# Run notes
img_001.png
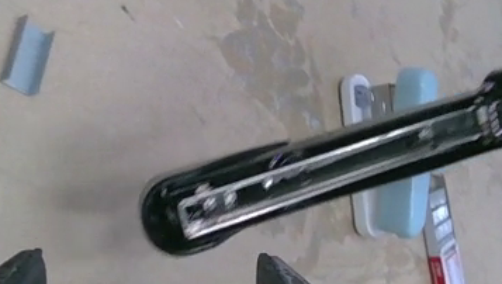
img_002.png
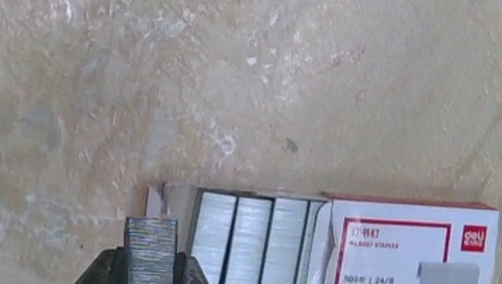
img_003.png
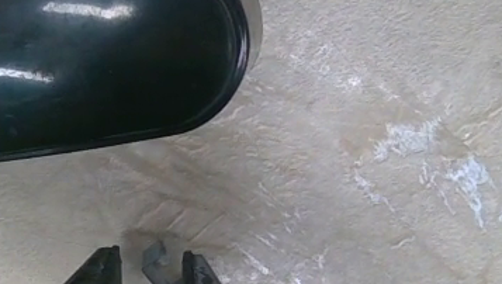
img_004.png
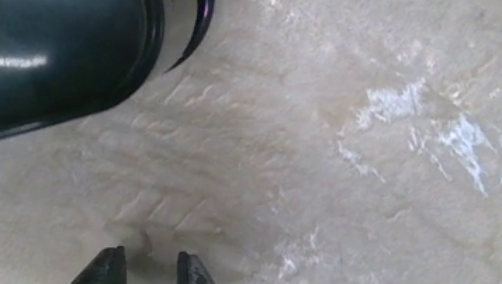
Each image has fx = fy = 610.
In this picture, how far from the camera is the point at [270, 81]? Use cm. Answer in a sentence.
It's roughly 14.4 cm from the lens.
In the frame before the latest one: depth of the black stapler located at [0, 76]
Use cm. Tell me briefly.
About 8.4 cm from the camera.
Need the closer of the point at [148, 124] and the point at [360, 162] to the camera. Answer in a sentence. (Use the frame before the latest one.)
The nearer one is the point at [148, 124].
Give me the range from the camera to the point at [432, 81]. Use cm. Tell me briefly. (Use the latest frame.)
Approximately 14.8 cm.
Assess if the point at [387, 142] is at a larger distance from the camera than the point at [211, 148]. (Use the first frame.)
No
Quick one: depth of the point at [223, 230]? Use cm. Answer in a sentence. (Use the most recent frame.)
It's roughly 15.3 cm from the lens.
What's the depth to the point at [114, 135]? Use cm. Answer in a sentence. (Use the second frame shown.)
Its depth is about 19.9 cm.
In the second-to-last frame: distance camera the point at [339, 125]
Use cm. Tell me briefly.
Maybe 15.4 cm.
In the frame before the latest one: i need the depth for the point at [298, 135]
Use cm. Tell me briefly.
Depth: 15.4 cm.
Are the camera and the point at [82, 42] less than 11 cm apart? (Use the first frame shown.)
No
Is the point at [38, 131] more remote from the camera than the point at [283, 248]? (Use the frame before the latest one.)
No
